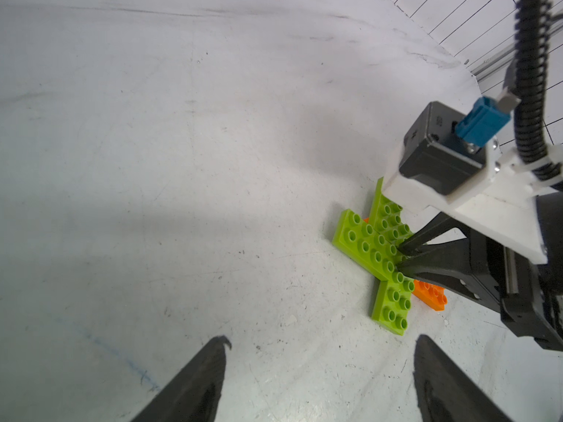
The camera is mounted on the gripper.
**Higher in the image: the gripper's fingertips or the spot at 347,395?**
In the image, the gripper's fingertips appear higher than the spot at 347,395.

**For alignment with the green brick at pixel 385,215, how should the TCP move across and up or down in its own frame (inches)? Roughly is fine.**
To line the gripper up with the green brick at pixel 385,215 in its own frame, it should move 3 inches right and 1 inch down.

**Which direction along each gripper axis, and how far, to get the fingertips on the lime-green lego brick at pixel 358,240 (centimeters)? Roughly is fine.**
Shift 4 centimeters right, 3 centimeters down and 11 centimeters forward.

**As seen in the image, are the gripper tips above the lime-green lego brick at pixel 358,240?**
No.

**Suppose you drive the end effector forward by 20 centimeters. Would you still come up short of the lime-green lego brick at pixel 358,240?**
No

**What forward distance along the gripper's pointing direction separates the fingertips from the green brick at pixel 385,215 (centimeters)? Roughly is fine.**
Looks like 15 centimeters.

